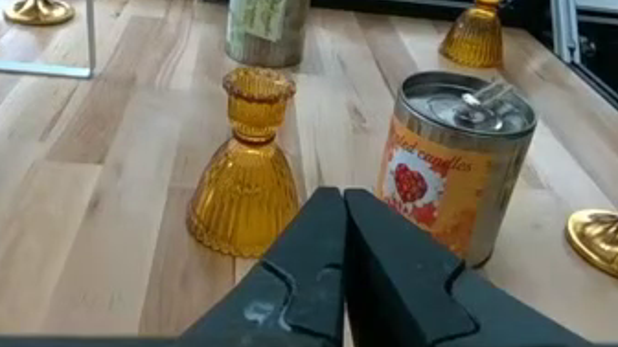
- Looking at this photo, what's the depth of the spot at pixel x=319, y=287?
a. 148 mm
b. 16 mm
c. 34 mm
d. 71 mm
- d
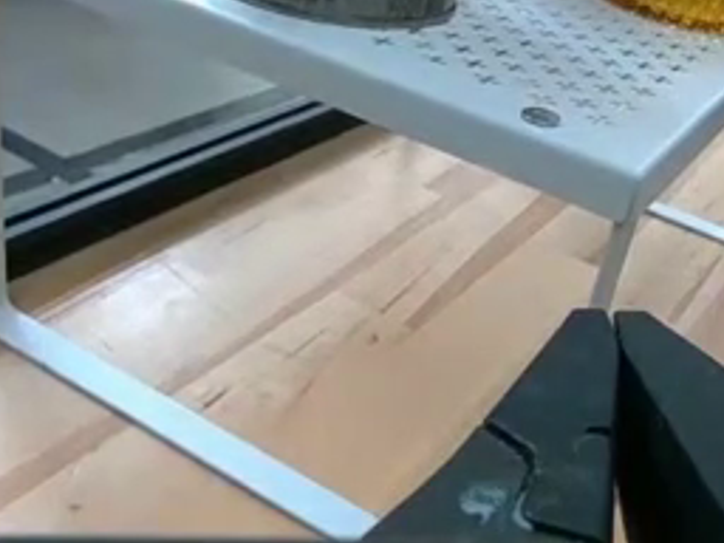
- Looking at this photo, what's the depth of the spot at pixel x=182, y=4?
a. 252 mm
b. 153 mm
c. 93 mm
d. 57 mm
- a
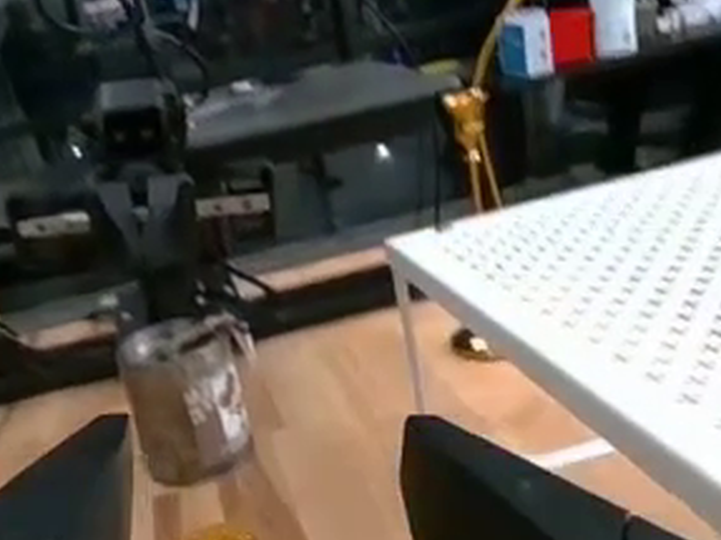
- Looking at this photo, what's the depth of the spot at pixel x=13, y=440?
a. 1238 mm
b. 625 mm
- b
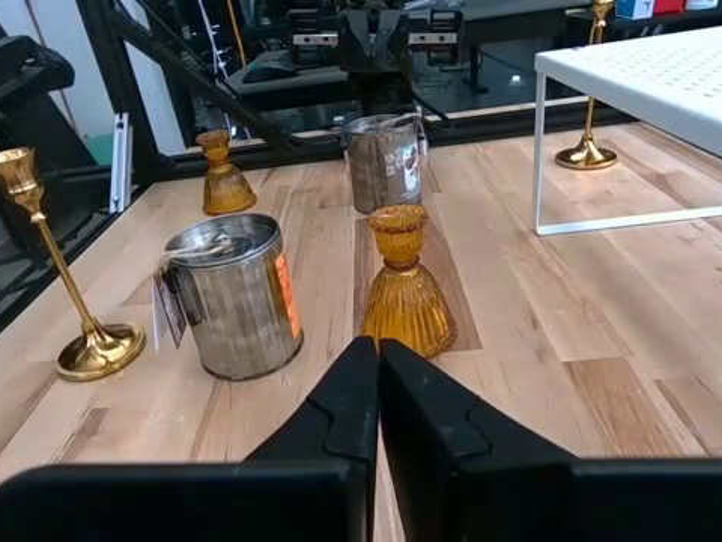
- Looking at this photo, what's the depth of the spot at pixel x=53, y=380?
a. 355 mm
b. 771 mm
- a
